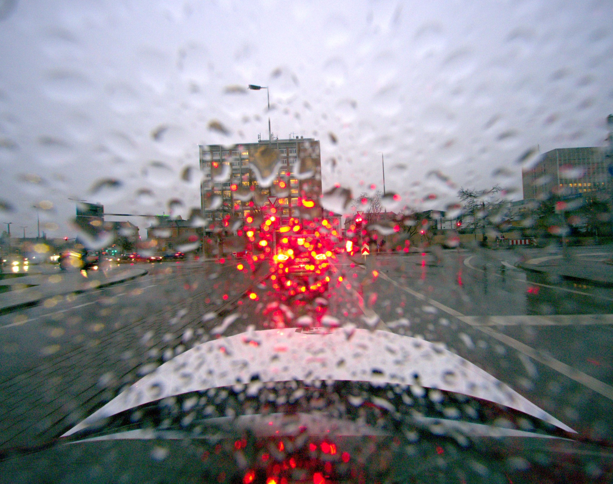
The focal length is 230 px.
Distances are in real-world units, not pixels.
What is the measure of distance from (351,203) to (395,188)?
4394 mm

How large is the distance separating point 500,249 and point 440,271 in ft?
67.8

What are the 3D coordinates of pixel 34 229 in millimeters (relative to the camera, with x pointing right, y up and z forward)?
(-65411, 2525, 54374)

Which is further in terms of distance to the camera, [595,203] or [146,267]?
[146,267]

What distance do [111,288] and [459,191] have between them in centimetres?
5673

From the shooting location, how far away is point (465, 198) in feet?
161

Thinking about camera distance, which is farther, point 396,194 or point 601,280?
point 396,194

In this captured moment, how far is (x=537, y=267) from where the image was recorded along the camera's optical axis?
34.0 ft

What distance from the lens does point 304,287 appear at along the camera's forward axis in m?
7.53

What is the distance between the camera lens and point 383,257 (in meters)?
15.0

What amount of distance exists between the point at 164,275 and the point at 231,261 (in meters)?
35.4

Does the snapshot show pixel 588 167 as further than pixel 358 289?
No

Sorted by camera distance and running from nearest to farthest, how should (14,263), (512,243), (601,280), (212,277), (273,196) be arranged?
(601,280), (273,196), (512,243), (212,277), (14,263)

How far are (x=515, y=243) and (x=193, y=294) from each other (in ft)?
104

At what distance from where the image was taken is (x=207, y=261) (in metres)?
30.3

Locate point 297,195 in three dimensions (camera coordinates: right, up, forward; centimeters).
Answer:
(-94, 305, 1573)

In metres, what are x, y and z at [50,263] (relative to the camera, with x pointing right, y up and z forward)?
(-55.75, -4.81, 49.05)

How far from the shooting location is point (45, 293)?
8645 millimetres

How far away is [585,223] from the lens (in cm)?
810

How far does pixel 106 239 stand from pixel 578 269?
32.0 meters

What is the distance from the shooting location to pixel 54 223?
5659 centimetres

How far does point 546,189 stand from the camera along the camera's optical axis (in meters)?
8.66

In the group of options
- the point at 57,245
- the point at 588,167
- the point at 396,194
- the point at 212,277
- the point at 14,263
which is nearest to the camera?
the point at 588,167
